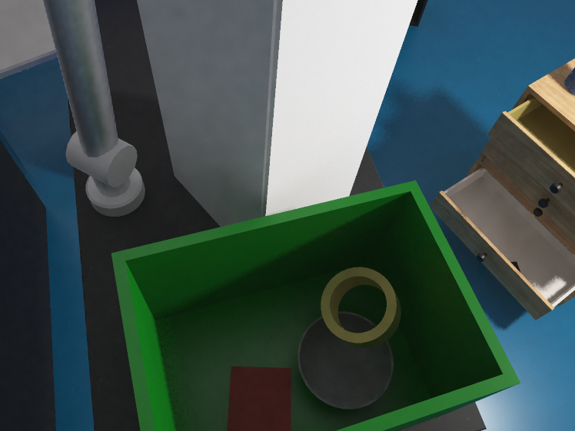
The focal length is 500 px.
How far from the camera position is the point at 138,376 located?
499 millimetres

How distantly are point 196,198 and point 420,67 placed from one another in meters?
1.674

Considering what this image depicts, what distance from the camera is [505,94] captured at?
7.134ft

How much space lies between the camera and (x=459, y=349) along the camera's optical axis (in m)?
0.608

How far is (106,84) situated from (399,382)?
0.576 metres

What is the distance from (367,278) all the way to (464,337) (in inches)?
5.83

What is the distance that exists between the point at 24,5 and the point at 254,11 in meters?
1.504

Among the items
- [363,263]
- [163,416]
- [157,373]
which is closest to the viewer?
[163,416]

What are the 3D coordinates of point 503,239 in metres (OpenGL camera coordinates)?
(0.714, -0.079, -1.668)

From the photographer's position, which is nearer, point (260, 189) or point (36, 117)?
point (260, 189)

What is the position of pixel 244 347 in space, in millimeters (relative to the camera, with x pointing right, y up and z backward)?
(-64, -194, -737)

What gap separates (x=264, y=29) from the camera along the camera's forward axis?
0.403 meters

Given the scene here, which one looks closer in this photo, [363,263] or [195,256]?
[195,256]

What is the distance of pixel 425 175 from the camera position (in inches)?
76.08

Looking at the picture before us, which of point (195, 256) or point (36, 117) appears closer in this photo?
point (195, 256)

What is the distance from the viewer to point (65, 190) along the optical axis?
1781 mm

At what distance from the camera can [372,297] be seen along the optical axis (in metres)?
0.791

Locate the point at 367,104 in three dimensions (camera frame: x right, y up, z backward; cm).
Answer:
(9.9, 13.8, -62.4)

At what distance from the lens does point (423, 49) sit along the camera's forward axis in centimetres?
227.5

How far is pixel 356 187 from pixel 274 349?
325mm

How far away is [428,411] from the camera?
0.505 m

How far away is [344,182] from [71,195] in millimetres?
1304

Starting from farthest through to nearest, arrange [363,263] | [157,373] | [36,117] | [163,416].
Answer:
[36,117] > [363,263] > [157,373] > [163,416]
